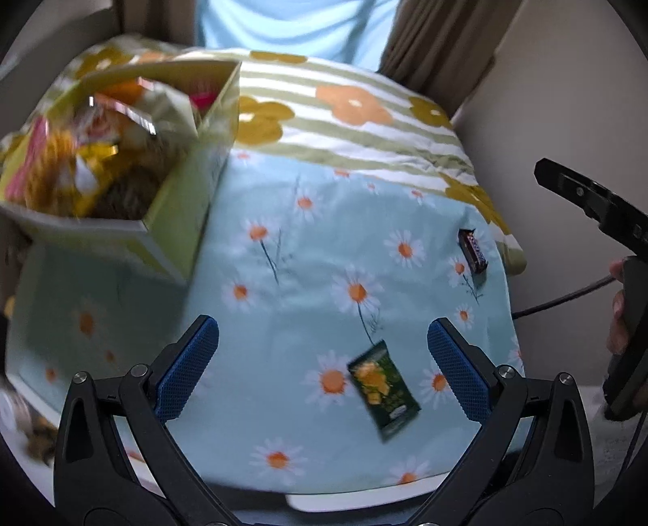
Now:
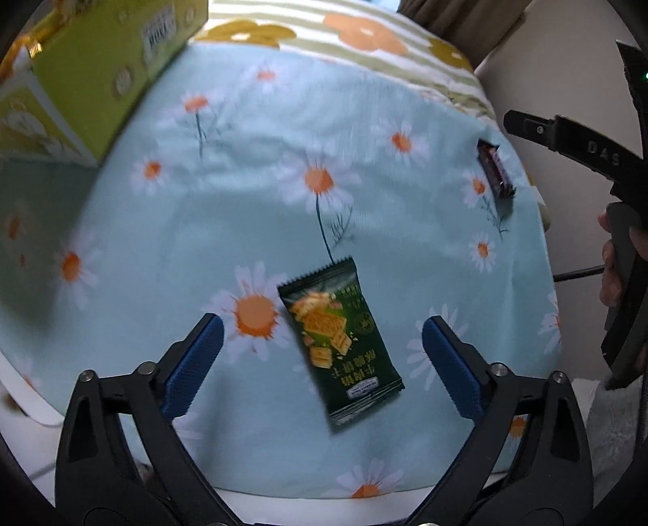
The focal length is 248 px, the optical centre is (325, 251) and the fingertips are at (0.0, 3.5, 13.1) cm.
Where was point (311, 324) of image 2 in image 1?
[366, 381]
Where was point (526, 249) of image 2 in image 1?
[496, 308]
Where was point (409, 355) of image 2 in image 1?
[421, 389]
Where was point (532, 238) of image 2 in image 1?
[500, 298]
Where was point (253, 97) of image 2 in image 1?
[300, 225]
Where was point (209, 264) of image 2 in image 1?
[301, 356]
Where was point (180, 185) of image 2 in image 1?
[268, 305]
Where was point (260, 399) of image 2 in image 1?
[340, 428]
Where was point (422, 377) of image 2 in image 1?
[431, 401]
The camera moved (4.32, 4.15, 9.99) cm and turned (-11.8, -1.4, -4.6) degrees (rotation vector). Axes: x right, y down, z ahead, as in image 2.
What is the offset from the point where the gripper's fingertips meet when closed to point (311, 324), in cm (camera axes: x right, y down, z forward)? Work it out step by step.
Same point in image 1: (366, 381)
Lens distortion: too large to triangulate
Estimated depth ~ 13.2 cm
Right of the camera = (x - centre x) * depth / focal length = (311 - 325) * 13.2 / 248 = -0.7 cm
Down from the camera = (y - centre y) * depth / focal length = (324 - 251) * 13.2 / 248 = 3.9 cm
Offset = (right, down, depth) - fingertips = (-0.7, 3.9, 13.2) - (0.0, 3.5, 13.1) = (-0.7, 0.4, 0.1) cm
Between the fingers? yes
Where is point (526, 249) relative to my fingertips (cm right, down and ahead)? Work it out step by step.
Same point in image 1: (496, 308)
Lens distortion: too large to triangulate
Estimated depth ~ 20.8 cm
Right of the camera ~ 22.2 cm
Down from the camera ~ -0.2 cm
Offset = (right, down, depth) - fingertips = (22.2, -0.2, 20.8) - (0.0, 3.5, 13.1) = (22.2, -3.7, 7.7) cm
Between the fingers? no
